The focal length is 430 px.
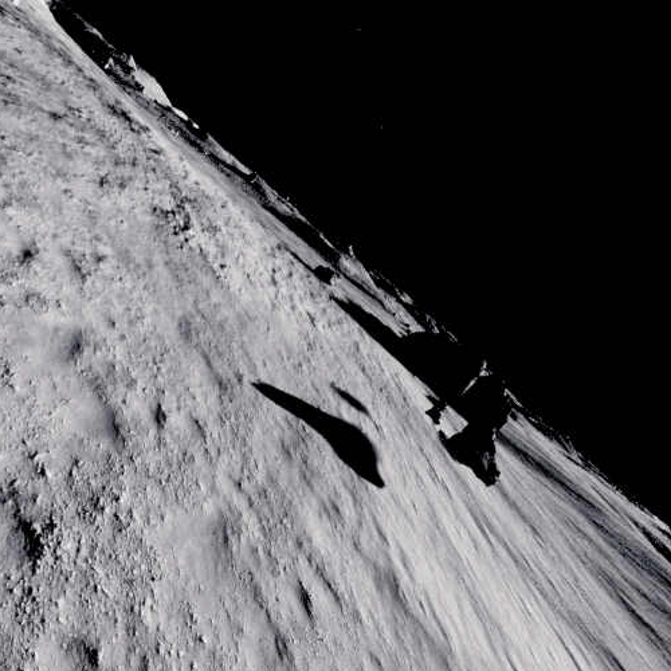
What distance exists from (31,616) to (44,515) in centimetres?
107

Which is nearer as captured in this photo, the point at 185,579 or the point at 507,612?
the point at 185,579

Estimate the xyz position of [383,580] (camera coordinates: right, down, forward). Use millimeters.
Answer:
(1117, 5845, 10741)

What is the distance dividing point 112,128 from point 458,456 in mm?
21125

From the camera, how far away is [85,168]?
1258 centimetres

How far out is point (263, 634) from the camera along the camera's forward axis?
21.4ft

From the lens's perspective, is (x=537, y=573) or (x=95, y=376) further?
(x=537, y=573)

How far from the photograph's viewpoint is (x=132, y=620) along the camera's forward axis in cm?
506

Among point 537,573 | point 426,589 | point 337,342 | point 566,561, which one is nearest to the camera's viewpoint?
point 426,589

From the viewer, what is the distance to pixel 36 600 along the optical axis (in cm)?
440

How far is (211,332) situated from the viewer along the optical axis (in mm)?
12409

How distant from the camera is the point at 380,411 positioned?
2281cm

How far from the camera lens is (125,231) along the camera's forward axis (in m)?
12.2

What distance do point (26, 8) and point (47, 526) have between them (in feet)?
239

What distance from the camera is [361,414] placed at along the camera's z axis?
63.9 feet

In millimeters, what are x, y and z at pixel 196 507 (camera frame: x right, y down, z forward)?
(-2293, 2806, 7130)

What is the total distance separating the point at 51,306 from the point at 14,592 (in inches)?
188

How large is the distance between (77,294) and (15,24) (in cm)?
1895

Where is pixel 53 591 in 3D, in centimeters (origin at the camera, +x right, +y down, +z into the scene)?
(-299, 269, 458)

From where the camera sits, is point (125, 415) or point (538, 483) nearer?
point (125, 415)

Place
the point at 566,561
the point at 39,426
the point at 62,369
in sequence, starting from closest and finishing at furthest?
the point at 39,426 < the point at 62,369 < the point at 566,561

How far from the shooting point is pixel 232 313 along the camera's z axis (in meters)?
14.8

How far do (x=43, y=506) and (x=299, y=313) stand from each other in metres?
18.2
